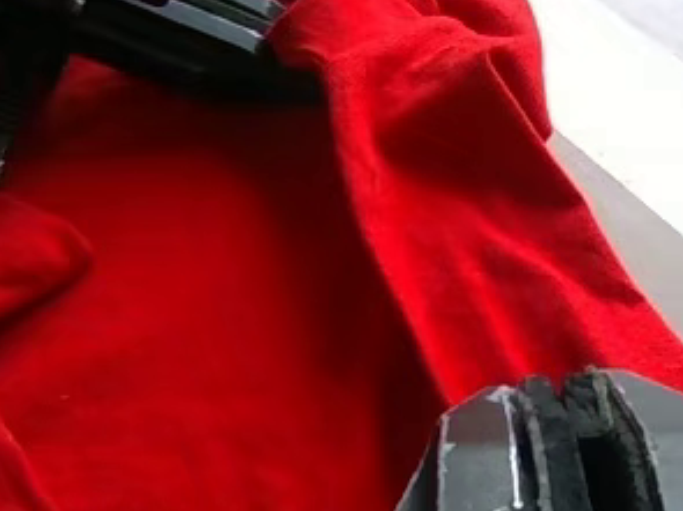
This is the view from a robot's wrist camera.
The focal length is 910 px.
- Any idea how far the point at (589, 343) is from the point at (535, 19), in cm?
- 16.1cm
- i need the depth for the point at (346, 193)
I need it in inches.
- 8.7in
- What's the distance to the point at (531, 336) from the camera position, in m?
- 0.188m
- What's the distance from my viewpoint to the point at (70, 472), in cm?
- 18.3cm
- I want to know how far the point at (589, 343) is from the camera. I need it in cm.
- 18.3cm
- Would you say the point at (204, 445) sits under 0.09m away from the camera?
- no
